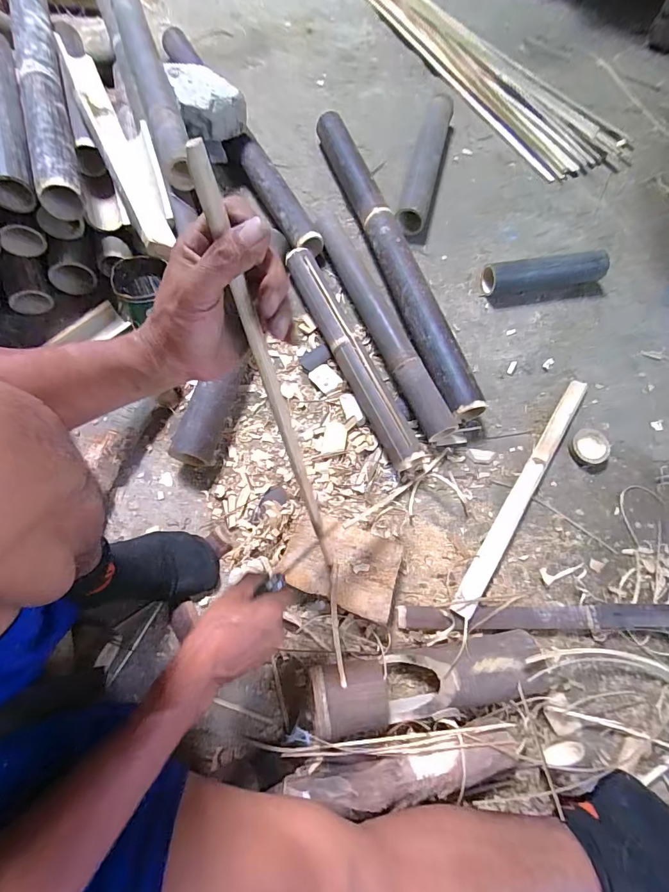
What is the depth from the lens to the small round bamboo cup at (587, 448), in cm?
68.7
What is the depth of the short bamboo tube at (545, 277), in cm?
79.8
